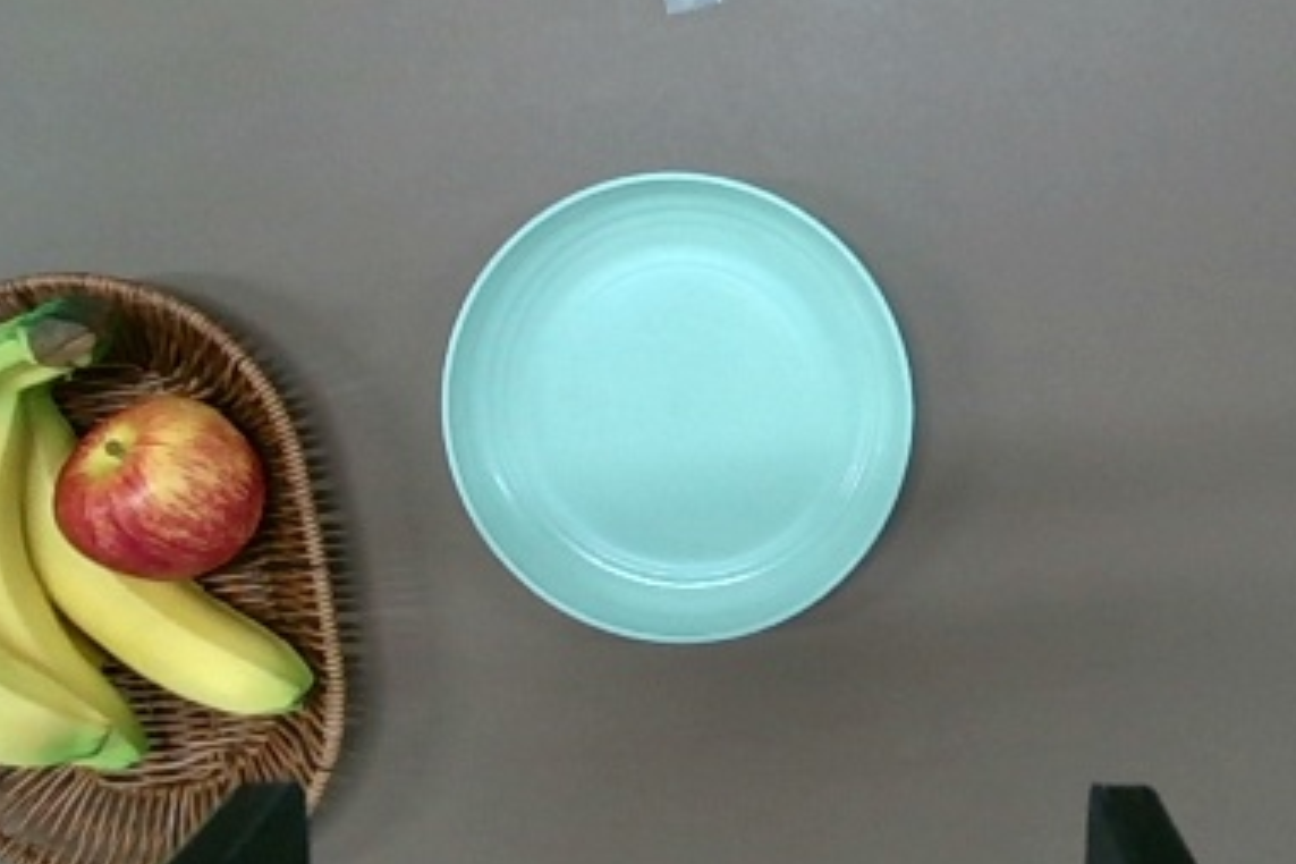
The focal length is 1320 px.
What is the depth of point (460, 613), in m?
0.589
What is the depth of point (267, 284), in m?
0.581
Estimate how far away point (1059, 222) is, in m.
0.552
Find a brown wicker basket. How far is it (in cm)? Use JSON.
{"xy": [90, 835], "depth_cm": 58.5}
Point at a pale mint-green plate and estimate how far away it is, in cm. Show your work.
Position in the image: (675, 369)
Endpoints: (443, 408), (909, 408)
Size in the image = 909 - 443 = 466 px
Actual size: about 19.7 cm
Distance from the camera = focal length * actual size / size in the image = 1320 * 19.7 / 466 = 55.8 cm
